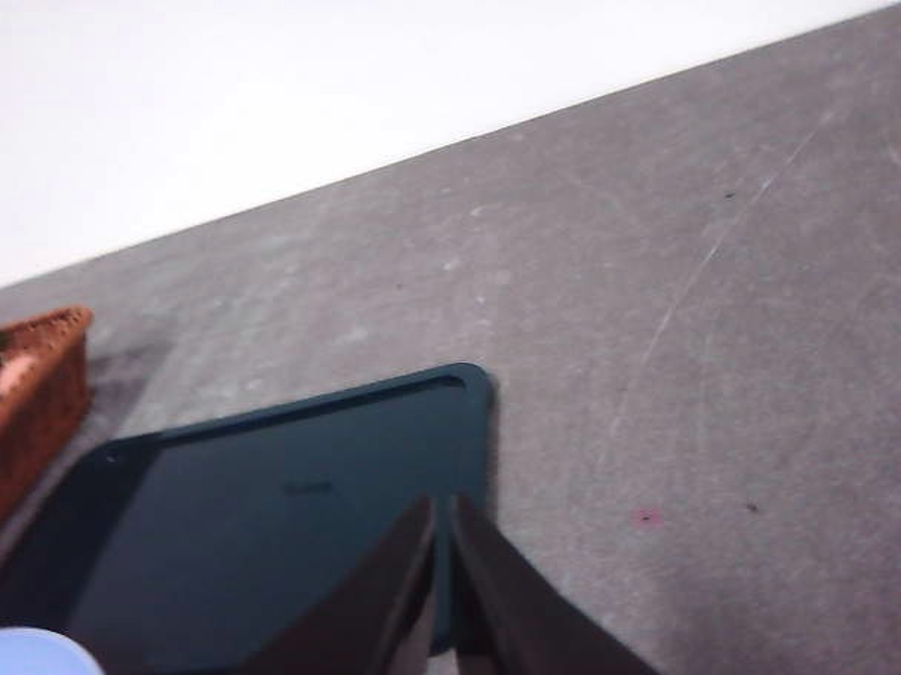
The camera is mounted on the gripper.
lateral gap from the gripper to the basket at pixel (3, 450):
left 25.0 centimeters
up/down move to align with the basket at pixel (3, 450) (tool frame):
down 12.0 centimeters
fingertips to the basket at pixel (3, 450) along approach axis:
23.6 centimeters
